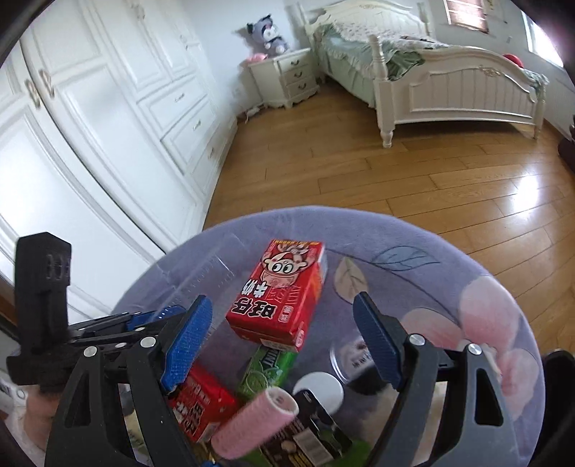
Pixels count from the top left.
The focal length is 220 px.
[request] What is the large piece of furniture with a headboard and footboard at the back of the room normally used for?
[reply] Sleeping on
[request] Which sits closer to the camera, the spot at pixel x=318, y=390 or the spot at pixel x=255, y=420, in this frame?
[reply] Looks like the spot at pixel x=255, y=420.
[request] Pixel x=327, y=398 and pixel x=426, y=244: which one is nearer to the camera?
[reply] Pixel x=327, y=398.
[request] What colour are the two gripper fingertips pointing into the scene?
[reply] Orange-red
[request] what depth is the green packet at pixel x=266, y=370 at
[reply] I'd say 13.9 cm.
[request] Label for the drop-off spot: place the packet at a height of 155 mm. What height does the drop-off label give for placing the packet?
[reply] 155 mm
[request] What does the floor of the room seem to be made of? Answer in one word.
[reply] Wood
